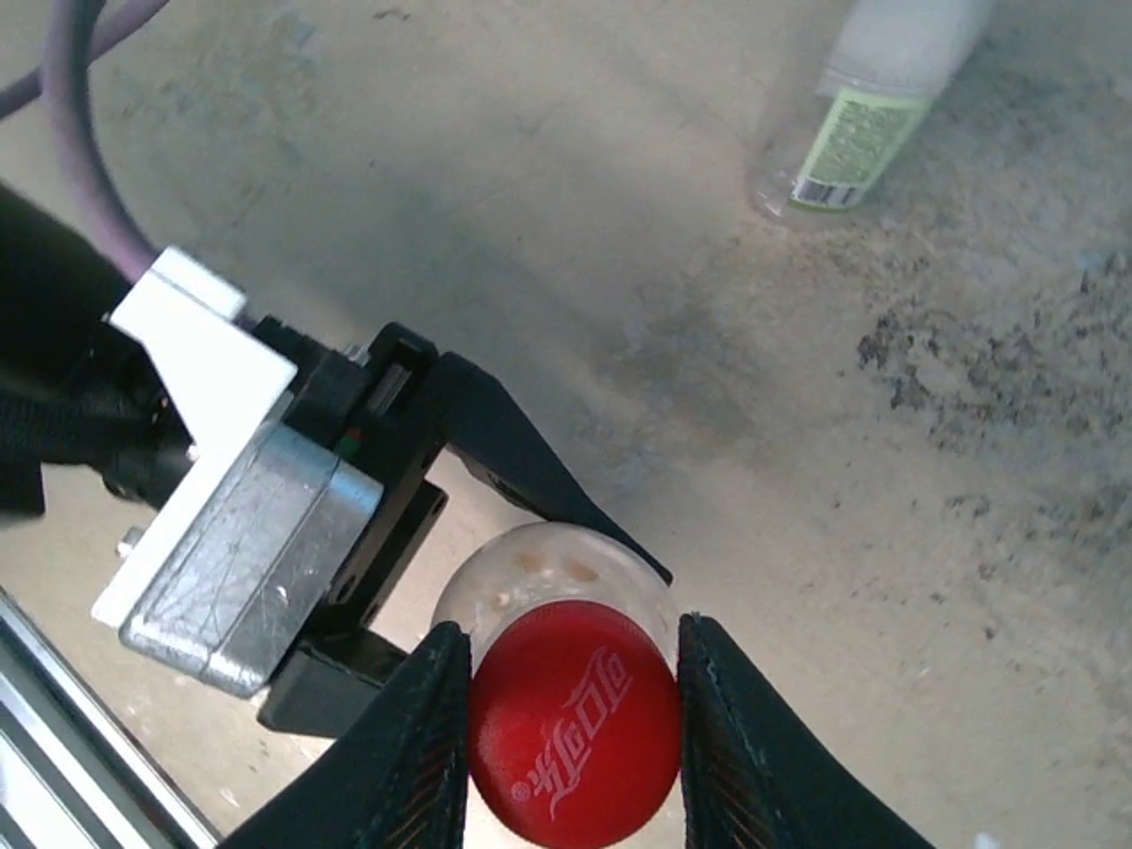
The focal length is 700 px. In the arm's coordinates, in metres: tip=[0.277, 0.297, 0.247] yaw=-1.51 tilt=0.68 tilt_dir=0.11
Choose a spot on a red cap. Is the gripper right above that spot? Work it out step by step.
Red cap: pixel (575, 697)
Spot straight below the gripper: (577, 656)
Offset right in the picture ≈ 0.000 m
Offset up in the picture ≈ -0.005 m
Picture right, in the arm's axes = (cos(yaw), sin(yaw)) = (cos(-1.51), sin(-1.51)) = (0.061, -0.998)
Picture up, in the arm's axes = (-sin(yaw), cos(yaw)) = (0.998, 0.061)
Move = offset right · picture right + offset up · picture up = 0.000 · (0.061, -0.998) + (-0.005) · (0.998, 0.061) = (-0.005, 0.000) m
Target = tip + move = (0.277, 0.297) + (-0.005, 0.000) = (0.272, 0.297) m
Distance to move = √((-0.005)² + 0.000²) = 0.005 m
Lined up (within 0.02 m)? 0.005 < 0.02, so yes
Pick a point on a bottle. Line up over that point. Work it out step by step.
Bottle: pixel (823, 151)
Spot straight below the gripper: (577, 656)
Offset right in the picture ≈ 0.096 m
Offset up in the picture ≈ 0.176 m
Picture right, in the arm's axes = (cos(yaw), sin(yaw)) = (cos(-1.51), sin(-1.51)) = (0.061, -0.998)
Picture up, in the arm's axes = (-sin(yaw), cos(yaw)) = (0.998, 0.061)
Move = offset right · picture right + offset up · picture up = 0.096 · (0.061, -0.998) + 0.176 · (0.998, 0.061) = (0.182, -0.085) m
Target = tip + move = (0.277, 0.297) + (0.182, -0.085) = (0.459, 0.212) m
Distance to move = √(0.182² + (-0.085)²) = 0.201 m
Lined up before moving (within 0.02 m)? 0.201 ≥ 0.02, so no
